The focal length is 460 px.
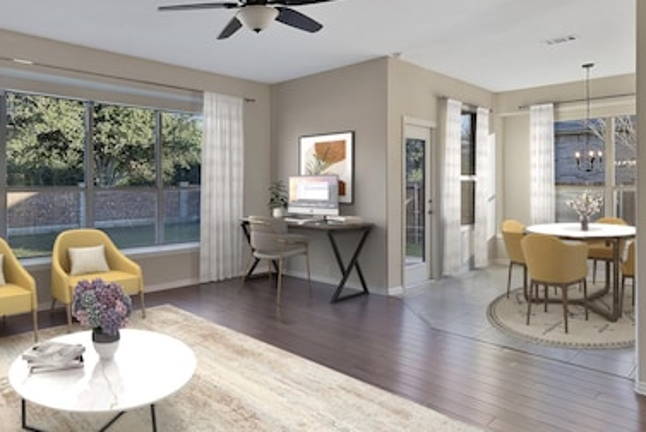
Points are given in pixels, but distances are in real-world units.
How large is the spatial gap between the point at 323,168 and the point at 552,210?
363 centimetres

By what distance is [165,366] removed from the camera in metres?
2.41

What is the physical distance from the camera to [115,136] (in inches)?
207

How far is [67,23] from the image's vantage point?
12.6 feet

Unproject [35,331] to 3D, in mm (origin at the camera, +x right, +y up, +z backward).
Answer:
(-2376, -949, -3551)

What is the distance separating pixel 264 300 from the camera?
5.16m

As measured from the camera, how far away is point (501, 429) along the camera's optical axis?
2711 millimetres

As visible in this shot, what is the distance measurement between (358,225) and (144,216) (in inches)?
106

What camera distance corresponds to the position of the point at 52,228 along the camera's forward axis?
4.79m

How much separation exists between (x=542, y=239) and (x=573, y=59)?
8.41ft

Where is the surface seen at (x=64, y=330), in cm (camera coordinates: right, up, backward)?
(-231, -101, -388)

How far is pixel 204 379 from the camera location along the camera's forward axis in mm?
3066

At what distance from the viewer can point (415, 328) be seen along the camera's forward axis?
4.40 metres

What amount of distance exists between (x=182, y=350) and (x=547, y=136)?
6.50m

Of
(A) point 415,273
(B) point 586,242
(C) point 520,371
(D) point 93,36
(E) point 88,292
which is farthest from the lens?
(A) point 415,273

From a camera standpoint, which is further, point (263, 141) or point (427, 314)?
point (263, 141)

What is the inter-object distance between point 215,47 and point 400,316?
3395 mm

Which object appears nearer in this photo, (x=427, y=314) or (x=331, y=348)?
(x=331, y=348)

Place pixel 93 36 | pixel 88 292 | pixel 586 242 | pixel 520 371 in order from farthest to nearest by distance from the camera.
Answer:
pixel 586 242
pixel 93 36
pixel 520 371
pixel 88 292

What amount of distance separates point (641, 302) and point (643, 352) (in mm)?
307

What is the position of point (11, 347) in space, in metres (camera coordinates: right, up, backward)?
(-2.49, -1.04, -3.42)

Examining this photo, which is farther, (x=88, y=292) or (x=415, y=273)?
(x=415, y=273)

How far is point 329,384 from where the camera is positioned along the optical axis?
10.2ft
